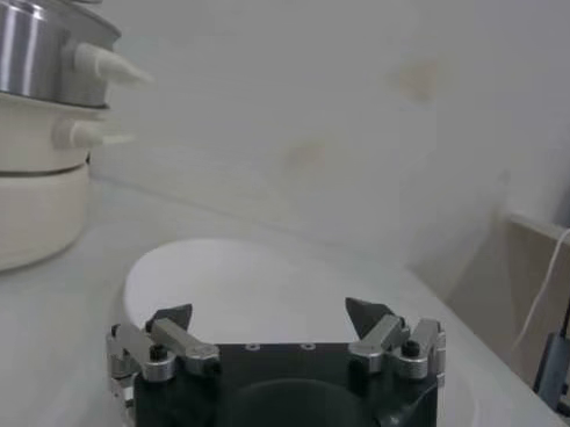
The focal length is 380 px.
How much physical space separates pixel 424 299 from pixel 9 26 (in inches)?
22.79

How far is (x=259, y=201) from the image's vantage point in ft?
2.24

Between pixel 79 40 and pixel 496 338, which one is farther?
pixel 496 338

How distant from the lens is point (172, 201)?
0.66 meters

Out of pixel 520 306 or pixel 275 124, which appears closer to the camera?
pixel 275 124

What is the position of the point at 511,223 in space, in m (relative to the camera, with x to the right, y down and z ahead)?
(0.416, 0.019, 0.737)

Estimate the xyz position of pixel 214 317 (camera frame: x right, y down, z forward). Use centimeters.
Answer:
(-6.4, 9.3, 33.8)

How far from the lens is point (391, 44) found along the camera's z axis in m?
0.65

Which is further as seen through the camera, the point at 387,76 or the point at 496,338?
the point at 496,338

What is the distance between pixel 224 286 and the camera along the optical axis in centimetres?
40.2

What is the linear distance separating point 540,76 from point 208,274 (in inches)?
25.73

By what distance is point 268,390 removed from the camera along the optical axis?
134 millimetres

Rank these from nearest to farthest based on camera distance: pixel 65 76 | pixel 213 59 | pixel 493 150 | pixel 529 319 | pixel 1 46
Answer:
pixel 1 46, pixel 65 76, pixel 213 59, pixel 493 150, pixel 529 319

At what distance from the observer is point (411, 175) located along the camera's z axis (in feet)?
2.29

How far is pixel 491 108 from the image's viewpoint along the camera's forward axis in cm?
68.7

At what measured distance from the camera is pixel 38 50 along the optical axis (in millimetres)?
261

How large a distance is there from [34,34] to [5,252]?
0.555 ft

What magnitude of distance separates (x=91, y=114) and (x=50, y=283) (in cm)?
15.1

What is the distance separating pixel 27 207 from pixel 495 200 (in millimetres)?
732

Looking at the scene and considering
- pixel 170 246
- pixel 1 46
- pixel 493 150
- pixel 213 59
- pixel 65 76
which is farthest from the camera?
pixel 493 150

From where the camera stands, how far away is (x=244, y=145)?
65.8cm

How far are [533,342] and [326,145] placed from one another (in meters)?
0.56

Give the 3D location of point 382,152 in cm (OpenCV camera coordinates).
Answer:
(16.8, -10.6, 68.5)
